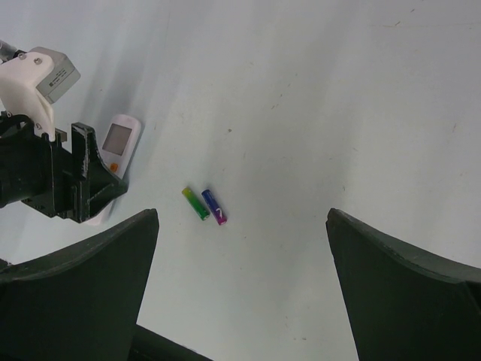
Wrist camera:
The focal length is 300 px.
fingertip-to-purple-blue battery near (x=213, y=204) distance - 18.3 centimetres
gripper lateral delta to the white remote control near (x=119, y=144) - left: 15.6 centimetres
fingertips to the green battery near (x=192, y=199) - 19.8 centimetres
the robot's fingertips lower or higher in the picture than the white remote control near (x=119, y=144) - lower
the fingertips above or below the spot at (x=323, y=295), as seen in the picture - above
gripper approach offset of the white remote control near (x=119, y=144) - 18.8 centimetres
